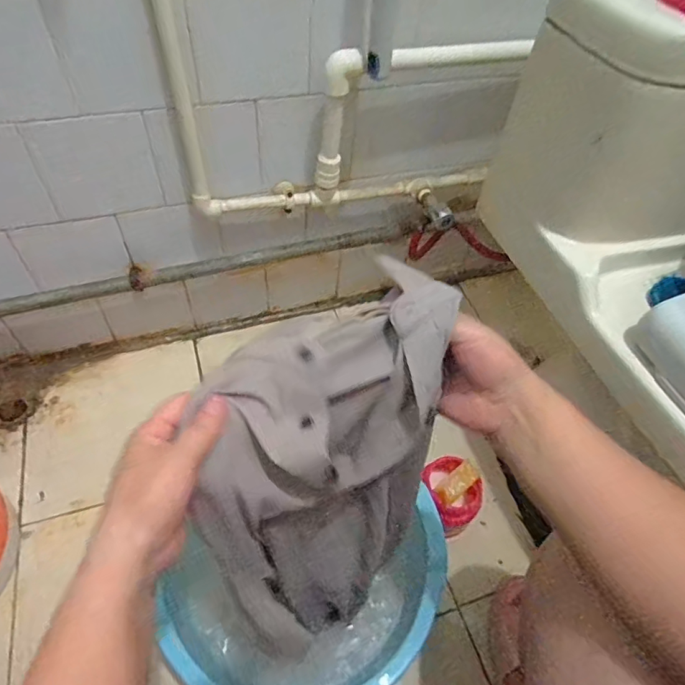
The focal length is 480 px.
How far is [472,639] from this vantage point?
2.235 ft

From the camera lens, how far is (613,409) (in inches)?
20.36

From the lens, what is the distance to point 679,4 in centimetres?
41.9

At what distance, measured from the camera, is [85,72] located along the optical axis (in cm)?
57.6

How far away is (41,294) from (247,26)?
20.67 inches

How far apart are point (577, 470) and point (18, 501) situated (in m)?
0.801

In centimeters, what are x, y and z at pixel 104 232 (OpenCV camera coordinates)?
(-36.7, -17.0, 73.7)

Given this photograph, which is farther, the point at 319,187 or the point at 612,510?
the point at 319,187

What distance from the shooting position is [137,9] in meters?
0.536

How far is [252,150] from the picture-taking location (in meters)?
0.708

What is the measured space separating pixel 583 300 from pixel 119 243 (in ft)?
2.197

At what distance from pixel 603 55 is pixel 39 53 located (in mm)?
604

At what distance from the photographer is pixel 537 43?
52.1cm

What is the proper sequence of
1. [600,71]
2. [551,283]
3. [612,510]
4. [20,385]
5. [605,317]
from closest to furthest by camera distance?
[612,510]
[600,71]
[605,317]
[551,283]
[20,385]

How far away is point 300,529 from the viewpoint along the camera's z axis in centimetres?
43.1

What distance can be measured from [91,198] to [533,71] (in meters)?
0.603

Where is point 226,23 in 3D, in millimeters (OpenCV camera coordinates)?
(-141, -387, 581)

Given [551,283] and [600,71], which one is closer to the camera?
[600,71]

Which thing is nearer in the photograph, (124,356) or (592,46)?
(592,46)

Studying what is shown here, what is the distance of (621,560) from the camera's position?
0.320 meters

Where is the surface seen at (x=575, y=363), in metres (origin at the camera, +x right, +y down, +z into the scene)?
(0.266, 0.024, 0.555)

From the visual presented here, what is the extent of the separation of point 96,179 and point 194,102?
0.595ft

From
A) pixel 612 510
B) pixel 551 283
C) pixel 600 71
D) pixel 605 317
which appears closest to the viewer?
pixel 612 510
